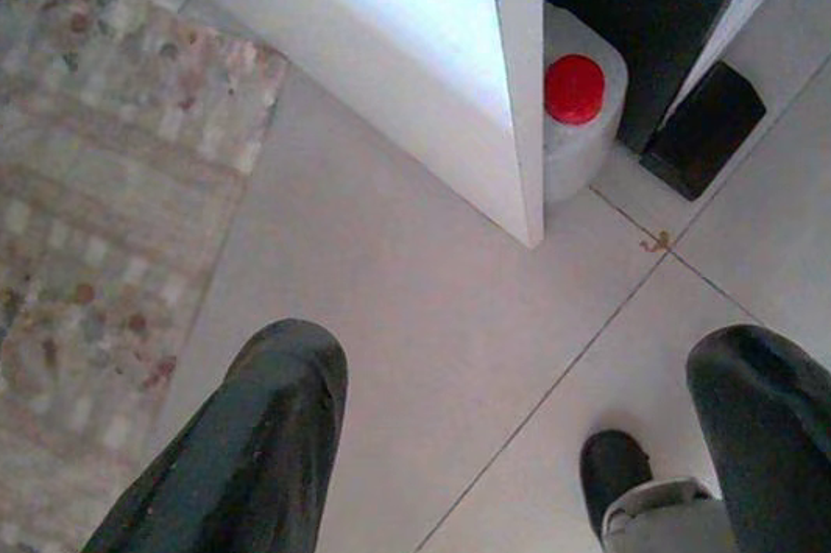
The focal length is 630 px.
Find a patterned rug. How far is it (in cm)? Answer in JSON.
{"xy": [88, 234], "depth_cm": 71.5}
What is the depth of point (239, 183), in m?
0.69
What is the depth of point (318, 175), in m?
0.68
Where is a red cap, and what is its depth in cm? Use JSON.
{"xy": [579, 94], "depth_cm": 39.5}
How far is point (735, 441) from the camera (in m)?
0.09
